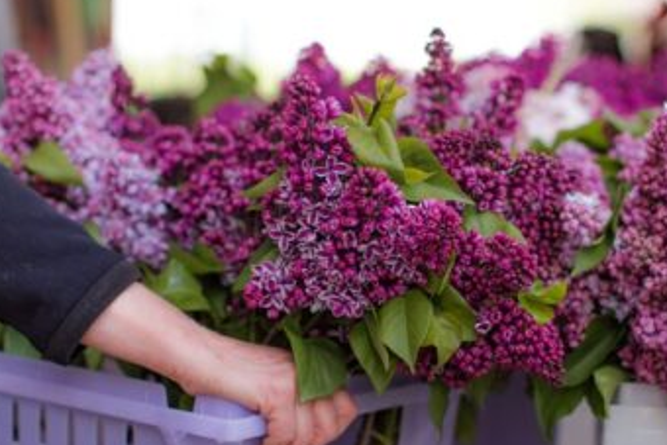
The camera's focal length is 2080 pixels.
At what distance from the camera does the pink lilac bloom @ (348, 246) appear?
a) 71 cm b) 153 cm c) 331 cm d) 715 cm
b
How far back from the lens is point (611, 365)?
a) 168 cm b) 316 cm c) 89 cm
a
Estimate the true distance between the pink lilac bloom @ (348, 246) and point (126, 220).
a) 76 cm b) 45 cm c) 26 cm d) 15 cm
c
